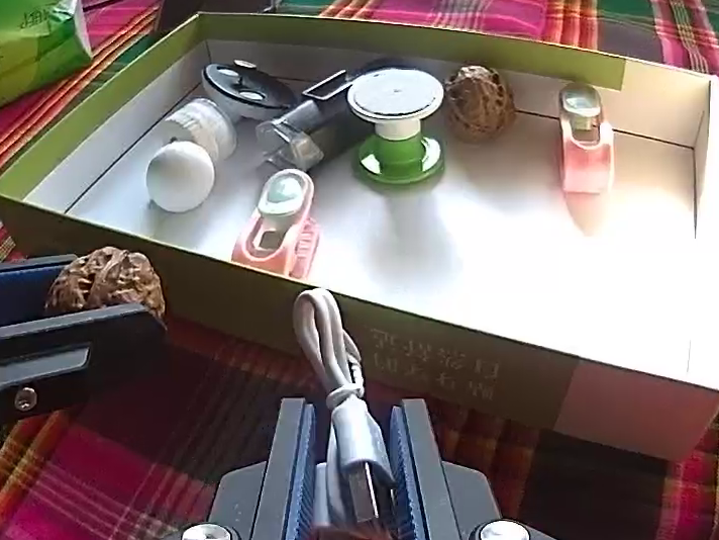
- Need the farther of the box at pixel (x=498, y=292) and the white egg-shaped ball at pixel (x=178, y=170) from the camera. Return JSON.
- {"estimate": "white egg-shaped ball"}
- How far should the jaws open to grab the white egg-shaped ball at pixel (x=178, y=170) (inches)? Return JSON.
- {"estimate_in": 1.0}
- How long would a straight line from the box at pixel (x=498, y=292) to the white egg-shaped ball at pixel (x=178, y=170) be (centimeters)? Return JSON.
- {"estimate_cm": 12.0}
